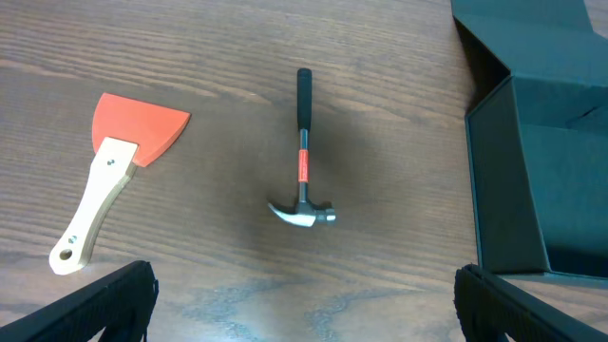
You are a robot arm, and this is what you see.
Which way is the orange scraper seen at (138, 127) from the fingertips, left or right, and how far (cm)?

Left 17.4 centimeters

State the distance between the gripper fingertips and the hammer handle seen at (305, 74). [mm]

~300 millimeters

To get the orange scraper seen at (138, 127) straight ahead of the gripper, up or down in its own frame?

Down

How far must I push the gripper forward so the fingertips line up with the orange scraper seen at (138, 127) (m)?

~0.233 meters

